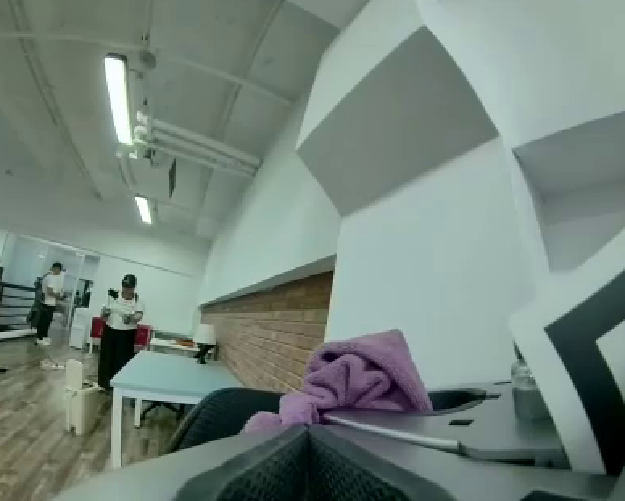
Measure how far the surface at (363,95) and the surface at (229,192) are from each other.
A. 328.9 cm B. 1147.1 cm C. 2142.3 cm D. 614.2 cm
A
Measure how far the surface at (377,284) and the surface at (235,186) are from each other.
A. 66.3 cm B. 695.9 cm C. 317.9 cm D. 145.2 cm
C
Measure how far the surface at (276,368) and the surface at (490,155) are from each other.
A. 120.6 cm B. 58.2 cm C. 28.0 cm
A
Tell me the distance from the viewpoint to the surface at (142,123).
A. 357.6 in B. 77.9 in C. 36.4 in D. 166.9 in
B
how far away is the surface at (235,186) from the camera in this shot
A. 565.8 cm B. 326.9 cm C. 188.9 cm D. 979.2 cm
B
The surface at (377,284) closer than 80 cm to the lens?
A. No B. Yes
B
